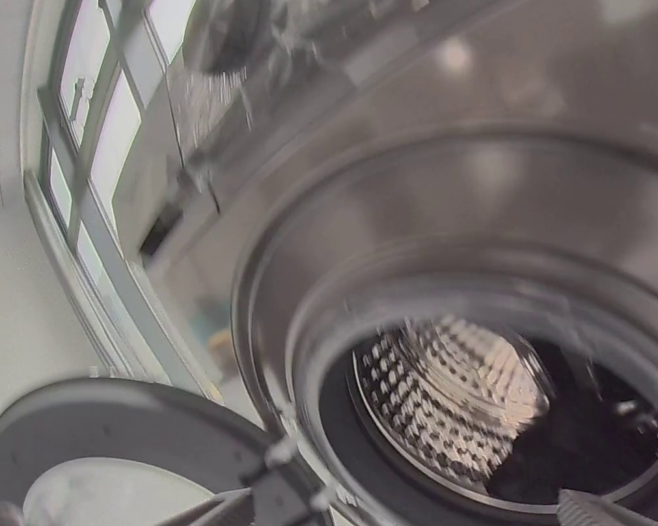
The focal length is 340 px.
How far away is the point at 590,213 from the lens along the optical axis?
0.106 metres

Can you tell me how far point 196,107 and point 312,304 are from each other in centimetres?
14.7

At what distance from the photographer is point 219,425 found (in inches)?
11.67

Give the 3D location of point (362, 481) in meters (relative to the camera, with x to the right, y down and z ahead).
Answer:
(0.027, 0.221, 0.299)

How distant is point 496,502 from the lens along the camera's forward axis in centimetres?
28.7

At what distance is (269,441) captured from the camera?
31.5 centimetres

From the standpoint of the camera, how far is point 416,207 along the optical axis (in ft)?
0.508

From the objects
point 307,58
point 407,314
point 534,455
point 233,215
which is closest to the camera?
point 307,58

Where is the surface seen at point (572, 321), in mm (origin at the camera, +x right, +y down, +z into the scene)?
(106, 23, 122)

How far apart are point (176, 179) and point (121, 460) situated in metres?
0.264

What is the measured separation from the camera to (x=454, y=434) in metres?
0.376

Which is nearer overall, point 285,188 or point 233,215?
point 285,188

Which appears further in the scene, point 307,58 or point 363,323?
point 363,323

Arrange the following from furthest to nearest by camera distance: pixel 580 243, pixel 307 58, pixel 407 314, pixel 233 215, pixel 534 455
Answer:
pixel 534 455, pixel 233 215, pixel 407 314, pixel 307 58, pixel 580 243

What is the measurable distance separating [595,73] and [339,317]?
0.596 ft

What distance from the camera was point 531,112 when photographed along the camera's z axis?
10.5cm

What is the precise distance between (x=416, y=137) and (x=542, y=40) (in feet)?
0.202

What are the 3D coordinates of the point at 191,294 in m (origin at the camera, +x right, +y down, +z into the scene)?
(-0.132, 0.027, 0.318)

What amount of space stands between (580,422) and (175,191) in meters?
0.491

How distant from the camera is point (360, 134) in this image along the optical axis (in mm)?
152

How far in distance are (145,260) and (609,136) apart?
397mm

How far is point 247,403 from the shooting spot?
350 millimetres

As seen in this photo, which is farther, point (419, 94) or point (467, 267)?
point (467, 267)
